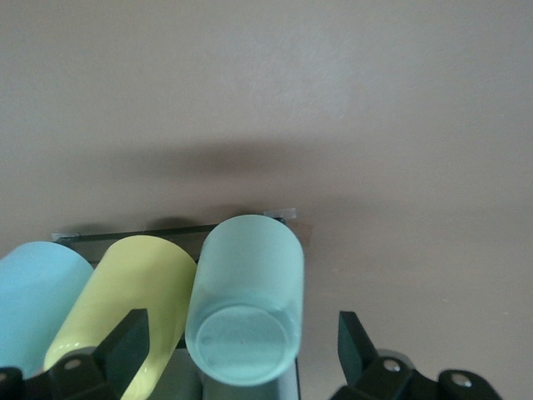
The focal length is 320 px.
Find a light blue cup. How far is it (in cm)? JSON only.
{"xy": [243, 329], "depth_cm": 15.5}
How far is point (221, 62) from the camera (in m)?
0.272
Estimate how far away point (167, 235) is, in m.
0.310
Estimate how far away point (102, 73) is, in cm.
27.4
